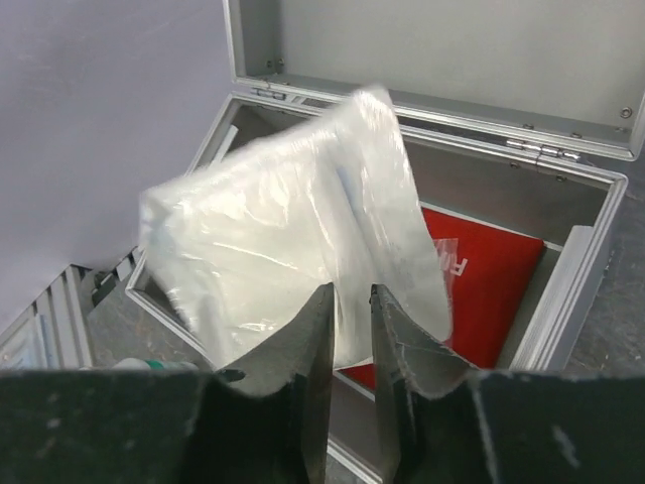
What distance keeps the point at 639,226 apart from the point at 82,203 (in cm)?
54.1

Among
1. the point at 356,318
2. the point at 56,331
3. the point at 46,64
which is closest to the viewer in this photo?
the point at 356,318

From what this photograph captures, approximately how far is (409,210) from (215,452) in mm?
117

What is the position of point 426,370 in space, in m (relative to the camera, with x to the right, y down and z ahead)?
(0.018, 0.023, 0.075)

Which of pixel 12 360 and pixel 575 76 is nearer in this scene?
pixel 575 76

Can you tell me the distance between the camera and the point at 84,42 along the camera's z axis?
1.320ft

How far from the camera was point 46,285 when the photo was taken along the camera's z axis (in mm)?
583

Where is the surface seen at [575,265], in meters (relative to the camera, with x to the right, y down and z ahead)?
(0.101, 0.009, 0.165)

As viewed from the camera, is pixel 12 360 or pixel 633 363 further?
pixel 12 360

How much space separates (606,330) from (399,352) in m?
0.23

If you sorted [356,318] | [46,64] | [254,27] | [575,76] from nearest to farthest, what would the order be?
[356,318]
[575,76]
[254,27]
[46,64]

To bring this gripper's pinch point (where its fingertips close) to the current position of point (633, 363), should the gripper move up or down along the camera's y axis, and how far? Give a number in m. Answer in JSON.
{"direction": "down", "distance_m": 0.053}

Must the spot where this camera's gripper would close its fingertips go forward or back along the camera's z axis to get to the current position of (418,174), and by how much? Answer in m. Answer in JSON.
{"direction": "forward", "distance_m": 0.127}

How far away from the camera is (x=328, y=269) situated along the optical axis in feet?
0.48

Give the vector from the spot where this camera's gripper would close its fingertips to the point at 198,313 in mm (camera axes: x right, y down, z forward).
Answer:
(-54, 8, 10)

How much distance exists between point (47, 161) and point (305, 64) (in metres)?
0.32

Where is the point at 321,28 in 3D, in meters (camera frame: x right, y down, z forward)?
(0.000, -0.140, 0.286)

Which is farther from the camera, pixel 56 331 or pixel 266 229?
pixel 56 331

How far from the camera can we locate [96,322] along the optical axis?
509 mm

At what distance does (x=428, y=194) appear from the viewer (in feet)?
1.01

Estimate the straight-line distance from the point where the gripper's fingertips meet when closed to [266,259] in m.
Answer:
0.03

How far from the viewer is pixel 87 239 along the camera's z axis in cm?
56.0

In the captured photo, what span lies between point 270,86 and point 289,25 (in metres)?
0.05

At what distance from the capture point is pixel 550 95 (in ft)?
0.67

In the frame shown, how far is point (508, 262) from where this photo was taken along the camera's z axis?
0.902 ft

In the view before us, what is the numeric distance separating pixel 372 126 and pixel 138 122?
0.41 metres

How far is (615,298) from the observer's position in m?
0.25
